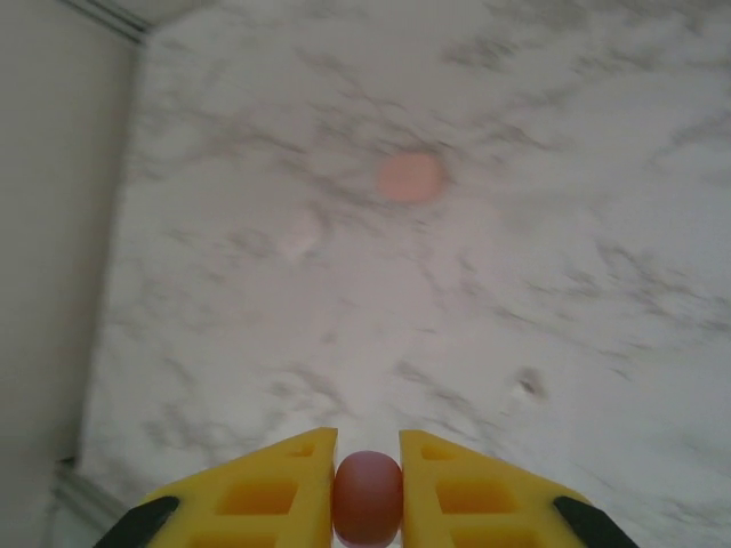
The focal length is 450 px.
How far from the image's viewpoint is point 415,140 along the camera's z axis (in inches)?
15.80

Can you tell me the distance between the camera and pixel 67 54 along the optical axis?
0.698 meters

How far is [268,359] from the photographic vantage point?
1.554 feet

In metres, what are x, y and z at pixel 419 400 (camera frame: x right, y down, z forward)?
(0.044, 0.100, 0.367)

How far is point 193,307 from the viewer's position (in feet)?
1.842

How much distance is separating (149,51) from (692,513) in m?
0.865

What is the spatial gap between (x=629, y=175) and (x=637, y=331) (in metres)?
0.104

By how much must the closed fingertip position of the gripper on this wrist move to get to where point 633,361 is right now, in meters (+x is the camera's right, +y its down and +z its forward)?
(0.170, 0.018, 0.191)

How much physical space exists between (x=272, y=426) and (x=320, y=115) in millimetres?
326

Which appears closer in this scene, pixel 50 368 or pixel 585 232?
pixel 585 232

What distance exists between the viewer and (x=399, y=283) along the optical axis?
1.288 feet

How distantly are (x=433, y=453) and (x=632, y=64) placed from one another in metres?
0.334

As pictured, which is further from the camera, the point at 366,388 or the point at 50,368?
the point at 50,368

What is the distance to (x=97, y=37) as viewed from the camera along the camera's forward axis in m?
0.730

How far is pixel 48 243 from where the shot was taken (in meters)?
0.689

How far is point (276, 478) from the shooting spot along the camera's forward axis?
0.228 ft

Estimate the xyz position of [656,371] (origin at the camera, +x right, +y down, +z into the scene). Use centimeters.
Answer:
(18.0, 5.8, 27.7)

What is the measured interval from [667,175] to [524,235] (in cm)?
9.6

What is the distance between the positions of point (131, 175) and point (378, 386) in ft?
1.797

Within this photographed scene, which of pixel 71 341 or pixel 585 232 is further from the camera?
pixel 71 341

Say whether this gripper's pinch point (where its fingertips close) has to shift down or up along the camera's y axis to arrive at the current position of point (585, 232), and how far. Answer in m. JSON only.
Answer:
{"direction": "up", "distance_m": 0.067}

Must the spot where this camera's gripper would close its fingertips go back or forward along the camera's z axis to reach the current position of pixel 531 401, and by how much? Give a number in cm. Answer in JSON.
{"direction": "forward", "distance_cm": 22.4}

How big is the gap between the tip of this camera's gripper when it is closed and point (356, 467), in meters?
0.005

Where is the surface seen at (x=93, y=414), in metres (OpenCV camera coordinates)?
(-0.413, 0.208, 0.677)

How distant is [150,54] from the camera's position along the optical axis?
28.22 inches

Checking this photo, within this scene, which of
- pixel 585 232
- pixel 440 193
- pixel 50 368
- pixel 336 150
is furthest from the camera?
pixel 50 368

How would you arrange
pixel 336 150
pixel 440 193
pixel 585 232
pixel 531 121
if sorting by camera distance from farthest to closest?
pixel 336 150 > pixel 440 193 > pixel 531 121 > pixel 585 232
